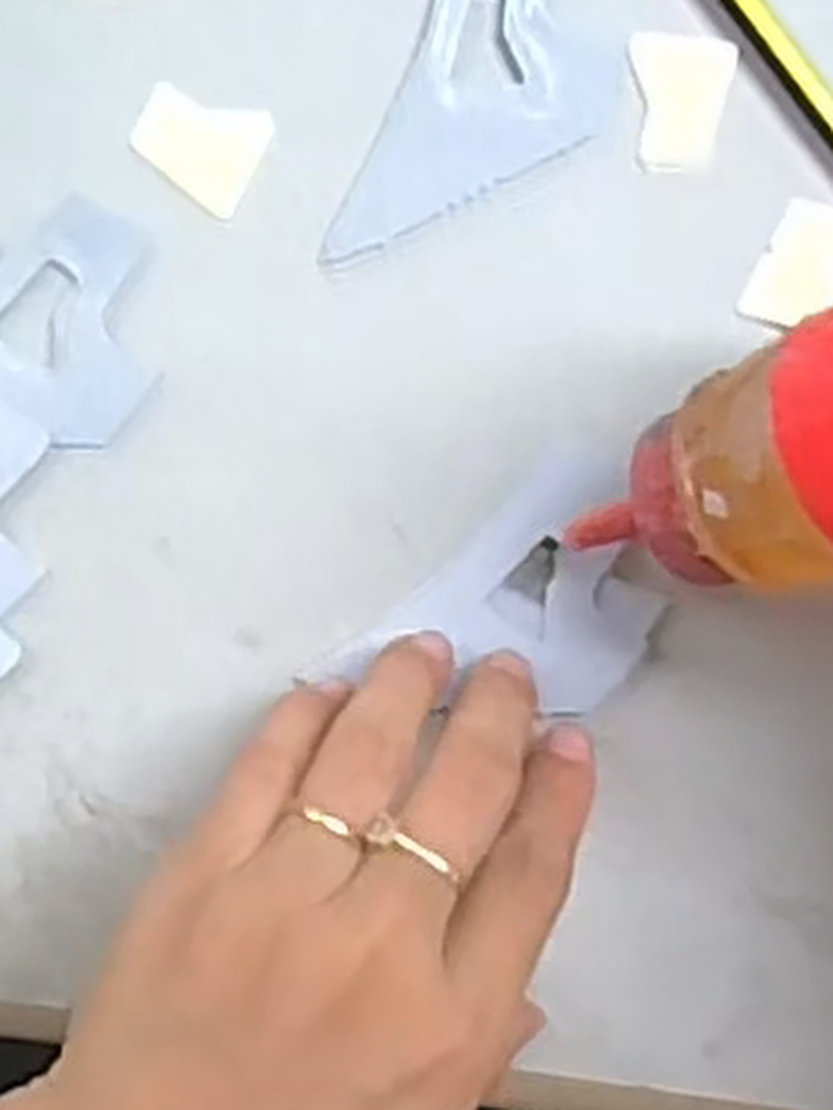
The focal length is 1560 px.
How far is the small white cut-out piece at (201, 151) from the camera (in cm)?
34.1
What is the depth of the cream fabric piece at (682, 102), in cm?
34.4
